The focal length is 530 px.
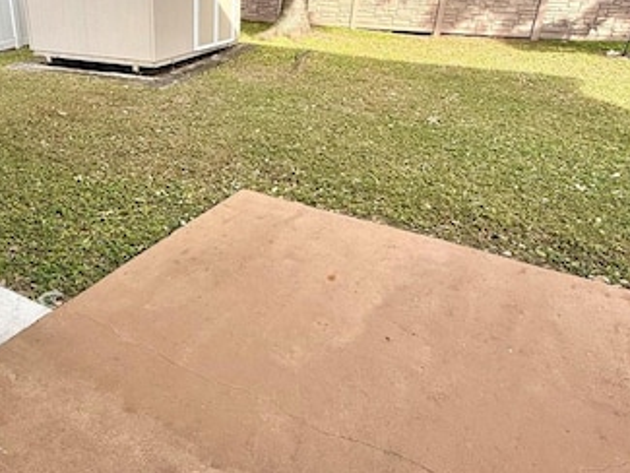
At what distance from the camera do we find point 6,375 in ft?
5.89

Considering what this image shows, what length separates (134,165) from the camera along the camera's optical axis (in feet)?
12.7

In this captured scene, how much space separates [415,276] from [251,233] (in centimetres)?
90

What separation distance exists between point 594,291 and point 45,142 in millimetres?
3940

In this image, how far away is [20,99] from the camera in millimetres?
5296

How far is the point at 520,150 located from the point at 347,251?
8.37 feet

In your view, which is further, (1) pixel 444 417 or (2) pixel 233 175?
(2) pixel 233 175

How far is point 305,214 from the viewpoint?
337 cm

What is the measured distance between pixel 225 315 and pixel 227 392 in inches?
18.2

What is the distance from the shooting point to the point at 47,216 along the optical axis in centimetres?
296

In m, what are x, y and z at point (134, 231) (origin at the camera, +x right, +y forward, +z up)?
(-1.06, 2.93, 0.03)

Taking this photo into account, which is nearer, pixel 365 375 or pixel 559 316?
pixel 365 375

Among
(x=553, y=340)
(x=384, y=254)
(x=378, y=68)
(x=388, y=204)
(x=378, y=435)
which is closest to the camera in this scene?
(x=378, y=435)

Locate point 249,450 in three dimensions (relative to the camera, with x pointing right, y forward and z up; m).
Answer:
(-0.23, 1.72, -0.68)

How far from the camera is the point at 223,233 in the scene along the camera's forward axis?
9.85 ft

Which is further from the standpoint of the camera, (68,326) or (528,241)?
(528,241)

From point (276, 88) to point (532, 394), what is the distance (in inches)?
202

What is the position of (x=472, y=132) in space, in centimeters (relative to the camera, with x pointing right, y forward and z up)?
(138, 528, 98)

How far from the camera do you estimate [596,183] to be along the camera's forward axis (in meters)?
4.30

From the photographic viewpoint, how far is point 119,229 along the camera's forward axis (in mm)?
2921

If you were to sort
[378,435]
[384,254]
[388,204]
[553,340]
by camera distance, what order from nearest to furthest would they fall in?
[378,435], [553,340], [384,254], [388,204]

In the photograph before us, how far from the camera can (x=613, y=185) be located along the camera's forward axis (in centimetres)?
429

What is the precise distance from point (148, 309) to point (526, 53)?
30.5 ft
